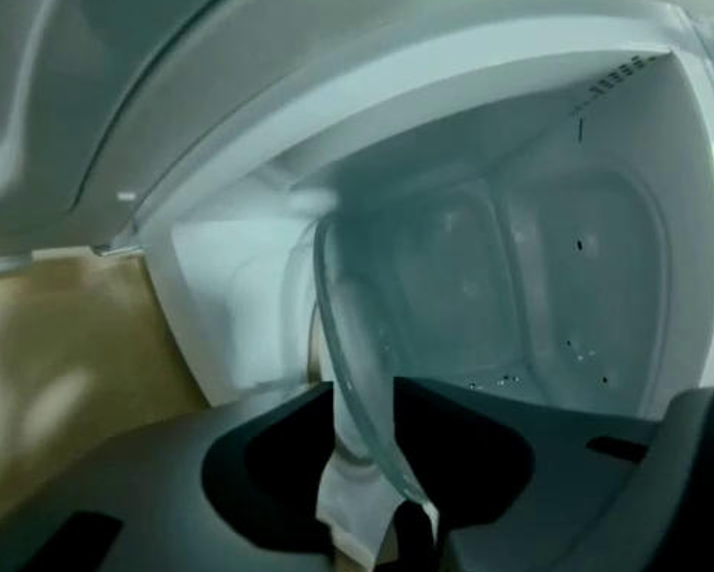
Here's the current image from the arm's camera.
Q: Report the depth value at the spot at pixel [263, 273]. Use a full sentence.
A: From the look of it, the spot at pixel [263, 273] is 4.3 in from the camera.
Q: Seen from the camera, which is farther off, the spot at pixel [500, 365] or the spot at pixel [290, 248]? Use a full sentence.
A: Of the spot at pixel [500, 365] and the spot at pixel [290, 248], the one farther from the camera is the spot at pixel [500, 365].
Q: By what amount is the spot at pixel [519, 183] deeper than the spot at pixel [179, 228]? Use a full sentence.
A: The depth gap between the spot at pixel [179, 228] and the farther spot at pixel [519, 183] is 4.6 in.
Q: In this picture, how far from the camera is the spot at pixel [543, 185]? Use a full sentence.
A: From the look of it, the spot at pixel [543, 185] is 5.8 in from the camera.
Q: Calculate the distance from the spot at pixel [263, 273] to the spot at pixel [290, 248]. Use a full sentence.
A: Measured in 3D, the distance from the spot at pixel [263, 273] to the spot at pixel [290, 248] is 1.1 in.
